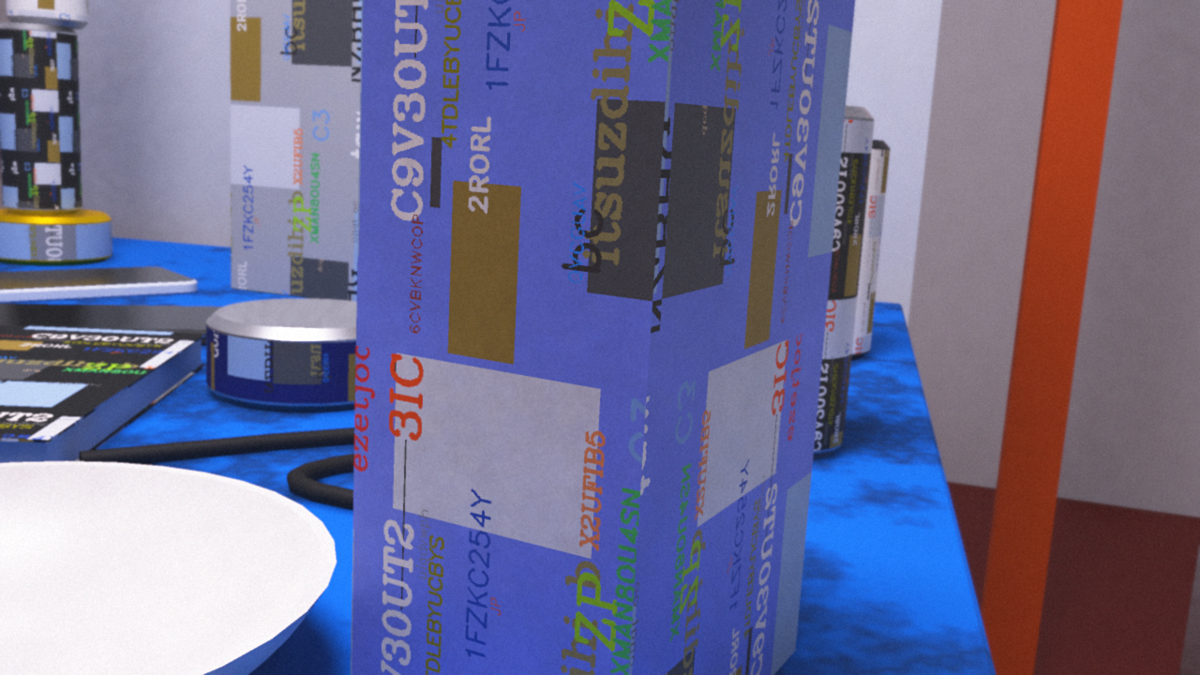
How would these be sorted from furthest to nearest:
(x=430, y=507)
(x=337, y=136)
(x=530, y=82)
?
(x=337, y=136) > (x=430, y=507) > (x=530, y=82)

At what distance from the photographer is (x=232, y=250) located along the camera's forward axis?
2.515 ft

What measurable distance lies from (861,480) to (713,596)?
0.212 meters

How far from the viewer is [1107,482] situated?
2754mm

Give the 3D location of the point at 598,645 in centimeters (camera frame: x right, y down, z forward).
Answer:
(0.0, 5.2, 19.3)

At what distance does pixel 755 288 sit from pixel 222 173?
3.078ft

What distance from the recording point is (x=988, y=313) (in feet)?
9.121

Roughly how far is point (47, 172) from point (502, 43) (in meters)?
0.746

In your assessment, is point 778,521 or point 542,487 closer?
point 542,487

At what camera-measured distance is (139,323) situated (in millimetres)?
593

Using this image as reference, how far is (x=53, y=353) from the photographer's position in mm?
482

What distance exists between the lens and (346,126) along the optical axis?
721 millimetres

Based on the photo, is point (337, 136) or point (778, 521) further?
point (337, 136)

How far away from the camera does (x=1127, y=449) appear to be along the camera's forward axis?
2.729 meters

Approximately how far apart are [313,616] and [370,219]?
123 mm

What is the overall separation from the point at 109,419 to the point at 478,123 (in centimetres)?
28.7

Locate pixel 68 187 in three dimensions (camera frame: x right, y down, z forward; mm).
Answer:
(-386, -109, 839)

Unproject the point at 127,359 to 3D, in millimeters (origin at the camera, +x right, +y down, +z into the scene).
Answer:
(-196, 9, 479)

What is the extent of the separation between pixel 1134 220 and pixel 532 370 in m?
2.763

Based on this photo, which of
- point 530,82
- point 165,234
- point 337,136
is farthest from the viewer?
point 165,234

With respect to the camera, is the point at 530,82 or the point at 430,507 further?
the point at 430,507

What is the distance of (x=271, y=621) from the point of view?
0.244 metres

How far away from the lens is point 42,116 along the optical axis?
817mm
